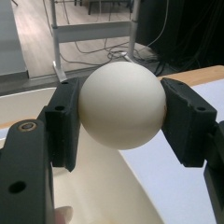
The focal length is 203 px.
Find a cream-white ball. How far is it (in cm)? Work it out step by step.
Pixel: (121, 104)
Endpoints: (79, 105), (165, 105)
Span in the image = 165 - 79 = 86 px
Actual span ≈ 4.3 cm
Distance = focal length · actual span / span in the image = 203 · 4.3 / 86 = 10.2 cm
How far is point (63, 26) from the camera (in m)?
1.75
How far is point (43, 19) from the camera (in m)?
3.49
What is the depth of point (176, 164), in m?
0.35
